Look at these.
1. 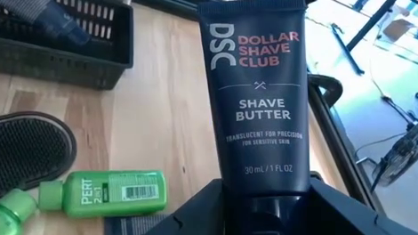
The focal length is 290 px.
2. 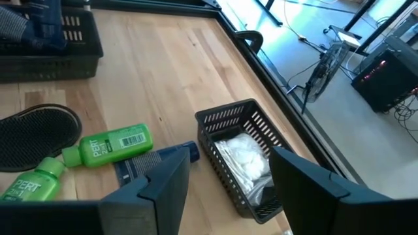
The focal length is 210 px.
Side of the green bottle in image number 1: left.
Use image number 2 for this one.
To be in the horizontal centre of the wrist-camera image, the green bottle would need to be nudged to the right.
